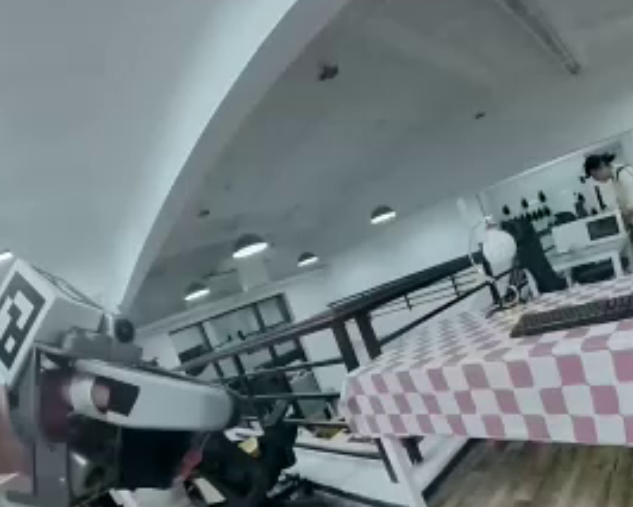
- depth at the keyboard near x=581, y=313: 86.6 centimetres
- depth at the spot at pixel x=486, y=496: 130.3 centimetres
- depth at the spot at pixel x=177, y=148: 255.2 centimetres
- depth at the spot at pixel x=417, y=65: 476.6 centimetres
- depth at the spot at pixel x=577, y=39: 435.4 centimetres
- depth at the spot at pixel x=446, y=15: 383.0 centimetres
